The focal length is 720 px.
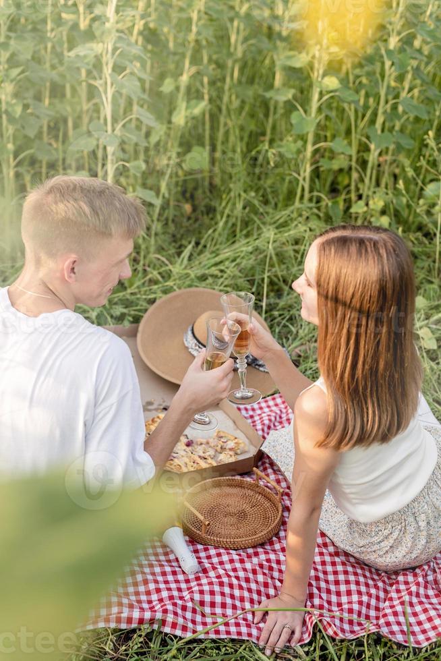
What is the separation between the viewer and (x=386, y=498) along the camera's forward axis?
2096mm

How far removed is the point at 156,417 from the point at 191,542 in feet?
1.98

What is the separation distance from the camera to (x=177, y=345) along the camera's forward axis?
3.35 meters

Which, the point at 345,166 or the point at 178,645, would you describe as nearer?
the point at 178,645

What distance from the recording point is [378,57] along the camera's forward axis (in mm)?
4012

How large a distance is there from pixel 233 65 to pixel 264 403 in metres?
2.45

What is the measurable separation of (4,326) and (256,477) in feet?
3.96

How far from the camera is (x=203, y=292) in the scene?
11.5ft

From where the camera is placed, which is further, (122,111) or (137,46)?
(122,111)

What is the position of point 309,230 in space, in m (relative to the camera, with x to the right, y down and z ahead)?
(0.51, -0.58, 4.12)

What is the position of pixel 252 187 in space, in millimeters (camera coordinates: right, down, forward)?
(199, -887, 4453)

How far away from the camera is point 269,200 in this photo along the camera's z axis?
4.43 metres

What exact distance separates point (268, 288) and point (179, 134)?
3.30 ft

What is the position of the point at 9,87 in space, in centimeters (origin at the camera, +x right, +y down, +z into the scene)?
(-107, -123, 363)

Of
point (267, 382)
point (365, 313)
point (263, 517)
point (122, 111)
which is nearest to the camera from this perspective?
point (365, 313)

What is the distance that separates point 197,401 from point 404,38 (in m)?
2.99

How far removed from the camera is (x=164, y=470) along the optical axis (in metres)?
2.57

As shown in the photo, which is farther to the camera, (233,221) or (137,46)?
(233,221)

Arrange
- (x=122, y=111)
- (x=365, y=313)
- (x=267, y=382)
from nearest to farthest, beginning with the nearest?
(x=365, y=313), (x=267, y=382), (x=122, y=111)

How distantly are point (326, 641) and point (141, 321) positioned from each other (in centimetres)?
174

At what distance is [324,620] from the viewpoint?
2.10 metres

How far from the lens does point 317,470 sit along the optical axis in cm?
192

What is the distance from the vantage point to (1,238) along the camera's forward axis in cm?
402
